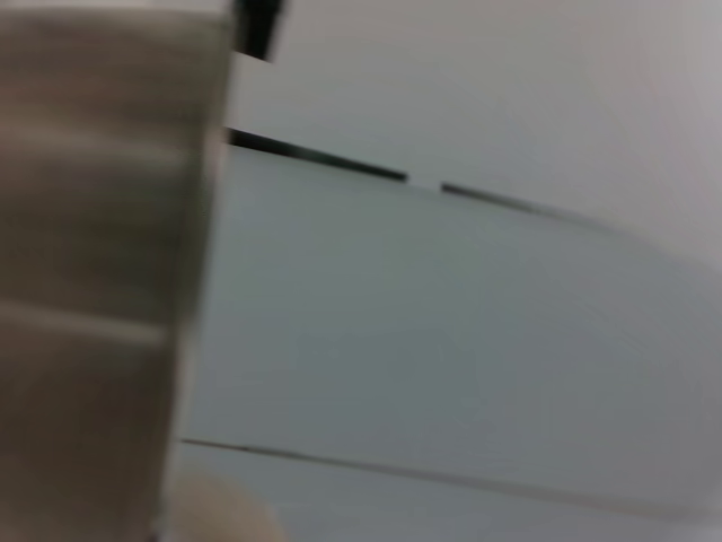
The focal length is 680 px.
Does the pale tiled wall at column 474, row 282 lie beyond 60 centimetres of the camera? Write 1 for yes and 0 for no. 1
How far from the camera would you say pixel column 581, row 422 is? 66.9 centimetres
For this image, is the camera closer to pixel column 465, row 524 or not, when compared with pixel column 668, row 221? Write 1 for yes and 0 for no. 1
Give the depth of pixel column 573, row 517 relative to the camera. 59.8 centimetres
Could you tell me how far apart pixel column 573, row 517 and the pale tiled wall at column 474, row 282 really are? 26.8 centimetres
